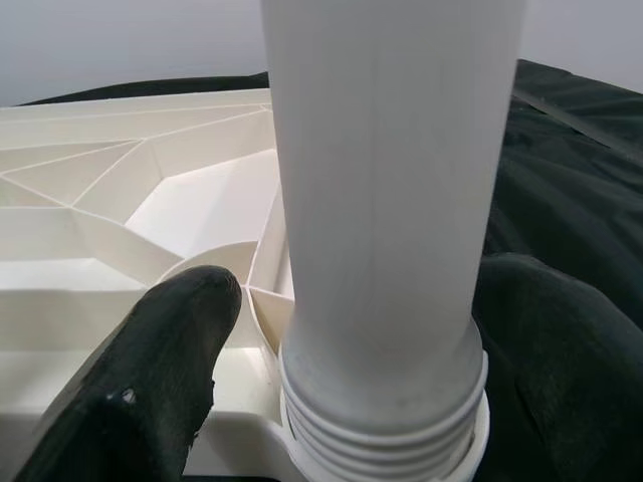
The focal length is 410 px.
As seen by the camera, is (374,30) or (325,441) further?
(325,441)

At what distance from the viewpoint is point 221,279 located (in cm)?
9.2

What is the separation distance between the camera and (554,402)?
0.068 metres

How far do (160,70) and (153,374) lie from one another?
50.5cm

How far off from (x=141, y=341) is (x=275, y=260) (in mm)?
109

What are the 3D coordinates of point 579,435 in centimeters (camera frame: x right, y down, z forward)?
(4.1, 3.1, 6.4)

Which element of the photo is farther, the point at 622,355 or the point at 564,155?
the point at 564,155

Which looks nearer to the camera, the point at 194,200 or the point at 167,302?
the point at 167,302

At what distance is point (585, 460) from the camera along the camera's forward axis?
0.064 m

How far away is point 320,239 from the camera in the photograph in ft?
0.199

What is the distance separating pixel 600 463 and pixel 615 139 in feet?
1.088

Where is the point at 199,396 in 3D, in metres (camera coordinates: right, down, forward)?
(-0.021, 0.028, 0.072)

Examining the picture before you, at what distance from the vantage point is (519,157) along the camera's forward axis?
0.283 meters

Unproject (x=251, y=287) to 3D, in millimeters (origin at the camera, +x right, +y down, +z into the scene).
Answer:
(-23, 16, 137)

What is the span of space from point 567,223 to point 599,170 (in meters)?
0.085

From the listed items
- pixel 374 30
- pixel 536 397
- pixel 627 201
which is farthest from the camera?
pixel 627 201

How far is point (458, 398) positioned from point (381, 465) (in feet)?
0.058

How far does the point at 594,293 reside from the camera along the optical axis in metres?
0.071

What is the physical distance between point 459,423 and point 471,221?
0.125 ft

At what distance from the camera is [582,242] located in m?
0.197

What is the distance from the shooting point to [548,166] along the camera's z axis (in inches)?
10.51

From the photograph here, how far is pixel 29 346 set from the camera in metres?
0.167

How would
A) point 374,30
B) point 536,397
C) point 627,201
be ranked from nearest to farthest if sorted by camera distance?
point 374,30, point 536,397, point 627,201
